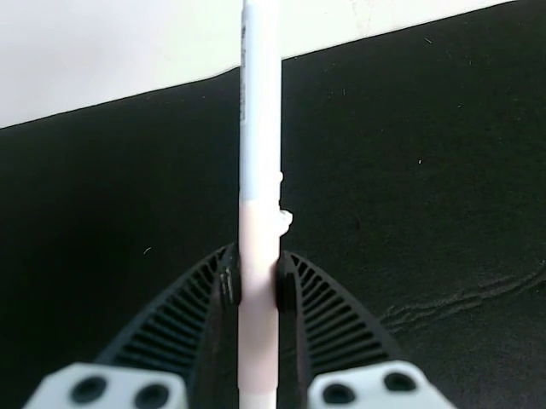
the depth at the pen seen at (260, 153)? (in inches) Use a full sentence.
Looking through the camera, the pen seen at (260, 153) is about 5.3 in away.

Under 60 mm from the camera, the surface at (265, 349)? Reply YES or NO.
NO

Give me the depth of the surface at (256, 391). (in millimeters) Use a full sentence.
From the lens, the surface at (256, 391) is about 141 mm away.

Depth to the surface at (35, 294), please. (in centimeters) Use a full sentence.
Looking through the camera, the surface at (35, 294) is about 38.0 cm away.

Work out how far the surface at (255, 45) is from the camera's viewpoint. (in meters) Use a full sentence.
The surface at (255, 45) lies at roughly 0.134 m from the camera.

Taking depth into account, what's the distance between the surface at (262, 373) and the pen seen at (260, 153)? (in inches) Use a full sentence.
The direct distance between the surface at (262, 373) and the pen seen at (260, 153) works out to 3.1 in.

